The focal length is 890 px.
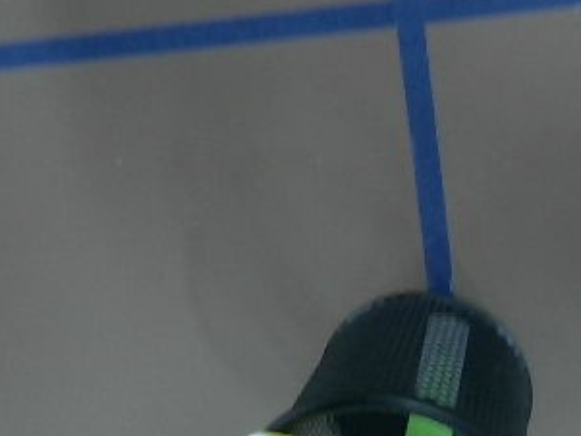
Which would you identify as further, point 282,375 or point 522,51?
point 282,375

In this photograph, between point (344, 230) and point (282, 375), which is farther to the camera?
point (282, 375)

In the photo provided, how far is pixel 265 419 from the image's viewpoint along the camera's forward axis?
0.363m

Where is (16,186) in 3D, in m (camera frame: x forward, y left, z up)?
(0.365, 0.105, 0.012)

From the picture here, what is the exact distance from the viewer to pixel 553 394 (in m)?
0.328

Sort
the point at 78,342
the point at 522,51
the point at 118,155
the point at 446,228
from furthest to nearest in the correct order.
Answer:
1. the point at 78,342
2. the point at 118,155
3. the point at 446,228
4. the point at 522,51

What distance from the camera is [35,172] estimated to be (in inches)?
14.24

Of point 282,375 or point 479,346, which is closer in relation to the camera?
point 479,346

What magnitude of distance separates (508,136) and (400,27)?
0.054 metres

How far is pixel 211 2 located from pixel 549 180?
136 millimetres

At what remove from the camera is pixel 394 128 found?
0.319 m

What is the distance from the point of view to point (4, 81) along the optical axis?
0.355m

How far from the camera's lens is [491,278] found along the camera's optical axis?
32.3 cm

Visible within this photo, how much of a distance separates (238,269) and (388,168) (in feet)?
0.236

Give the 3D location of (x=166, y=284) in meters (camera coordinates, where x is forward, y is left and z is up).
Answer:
(0.359, 0.048, -0.026)

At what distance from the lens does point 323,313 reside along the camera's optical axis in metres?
0.344

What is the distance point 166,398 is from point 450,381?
0.145 meters

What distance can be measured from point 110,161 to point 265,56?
74mm

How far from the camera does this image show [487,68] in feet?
0.999

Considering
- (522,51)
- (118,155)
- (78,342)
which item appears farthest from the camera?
(78,342)

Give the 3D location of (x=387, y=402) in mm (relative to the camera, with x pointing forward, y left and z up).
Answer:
(251, -27, -52)

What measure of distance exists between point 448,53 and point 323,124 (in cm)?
5.3

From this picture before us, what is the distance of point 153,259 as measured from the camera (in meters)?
0.358
